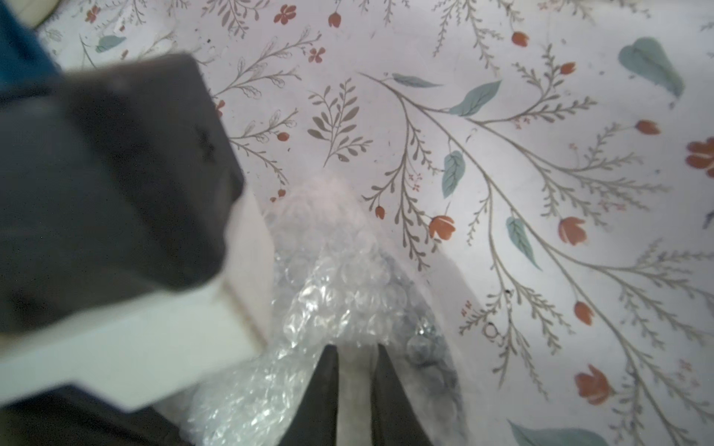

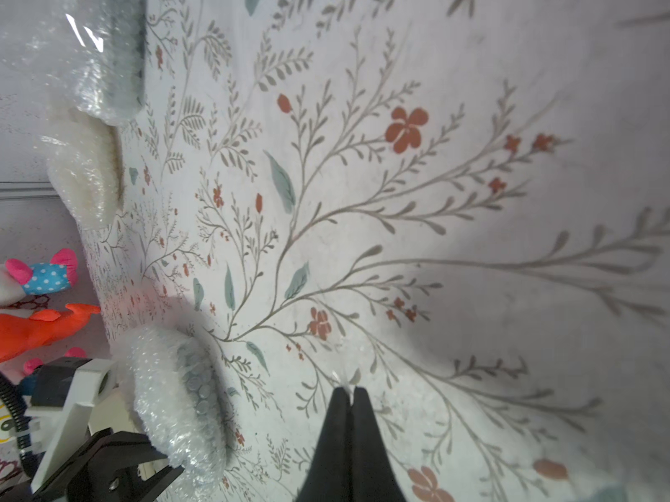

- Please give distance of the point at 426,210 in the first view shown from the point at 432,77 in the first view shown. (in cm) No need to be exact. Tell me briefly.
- The distance is about 7 centimeters.
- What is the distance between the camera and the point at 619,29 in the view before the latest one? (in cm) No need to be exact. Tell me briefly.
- Roughly 12 centimeters from the viewpoint.
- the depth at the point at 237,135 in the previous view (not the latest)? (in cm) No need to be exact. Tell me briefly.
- About 16 centimeters from the camera.
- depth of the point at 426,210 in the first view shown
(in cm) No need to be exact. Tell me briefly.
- It's about 12 centimeters away.
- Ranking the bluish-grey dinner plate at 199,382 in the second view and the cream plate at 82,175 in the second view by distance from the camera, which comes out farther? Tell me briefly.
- Farther: the cream plate
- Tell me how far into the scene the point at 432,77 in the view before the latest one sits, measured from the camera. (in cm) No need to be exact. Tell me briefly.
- The point at 432,77 in the view before the latest one sits about 14 centimeters away.
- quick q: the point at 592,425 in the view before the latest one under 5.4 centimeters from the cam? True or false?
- False
